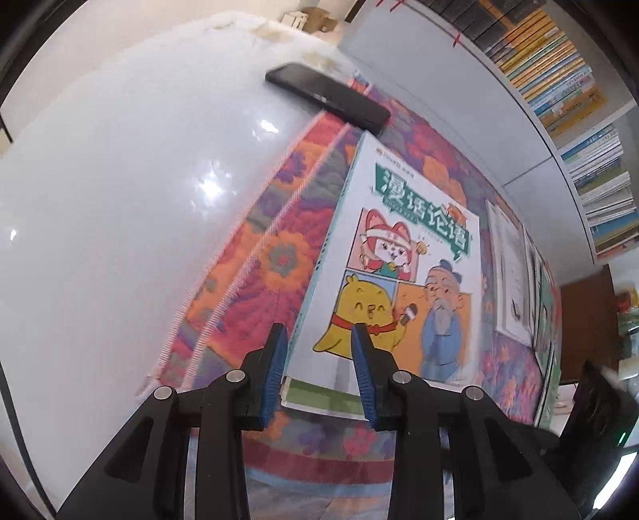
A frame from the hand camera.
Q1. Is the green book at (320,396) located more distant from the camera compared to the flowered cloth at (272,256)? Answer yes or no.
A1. No.

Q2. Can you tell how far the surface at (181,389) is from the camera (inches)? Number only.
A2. 4.7

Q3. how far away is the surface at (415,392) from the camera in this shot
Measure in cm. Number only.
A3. 6.8

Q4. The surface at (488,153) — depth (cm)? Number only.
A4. 40.7

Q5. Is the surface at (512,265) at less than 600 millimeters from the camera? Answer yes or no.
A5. Yes.

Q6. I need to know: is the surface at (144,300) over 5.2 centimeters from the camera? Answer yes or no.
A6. Yes.

